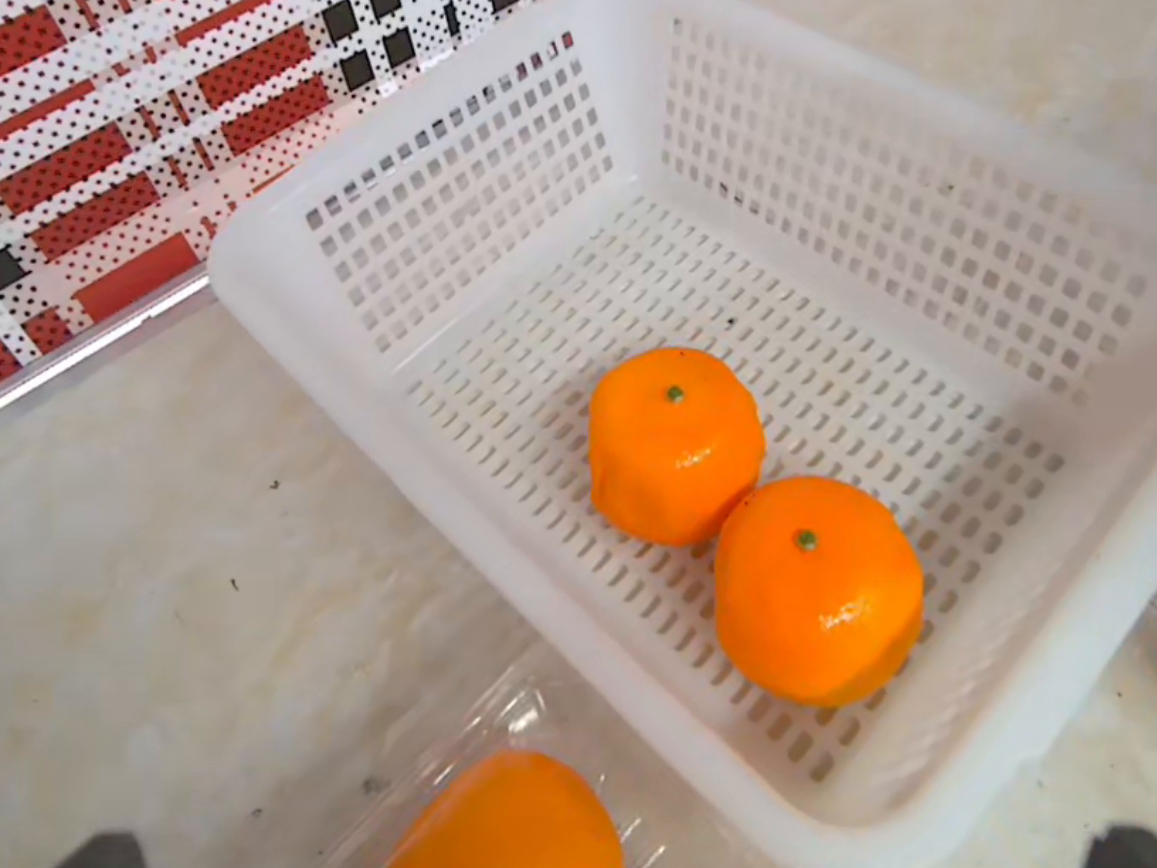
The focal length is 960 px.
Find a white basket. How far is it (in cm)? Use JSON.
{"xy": [998, 338], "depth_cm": 42.1}
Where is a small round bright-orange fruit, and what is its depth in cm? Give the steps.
Location: (677, 444)
Edge pixels: (590, 446), (764, 446)
Size in the image = 764 - 590 = 174 px
Real size ≈ 6.8 cm
Distance from the camera = focal length * real size / size in the image = 960 * 6.8 / 174 = 37.5 cm
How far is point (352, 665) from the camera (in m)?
0.390
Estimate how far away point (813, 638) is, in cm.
31.5
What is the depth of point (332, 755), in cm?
36.9
